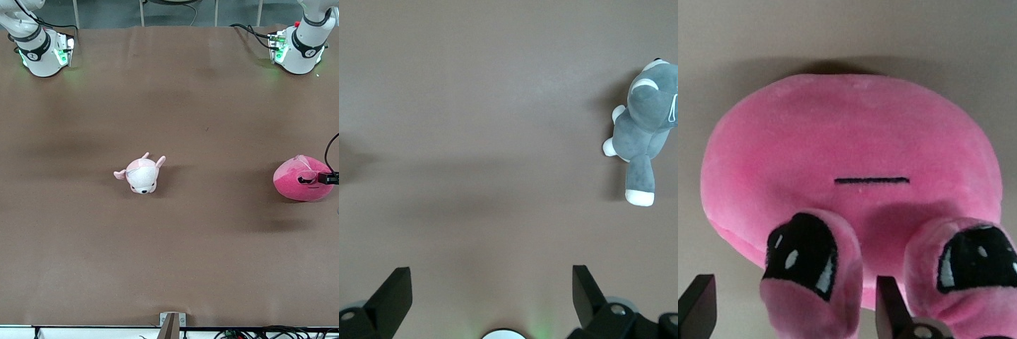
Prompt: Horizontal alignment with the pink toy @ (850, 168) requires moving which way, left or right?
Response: right

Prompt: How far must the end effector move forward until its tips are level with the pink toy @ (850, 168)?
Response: approx. 2.3 centimeters

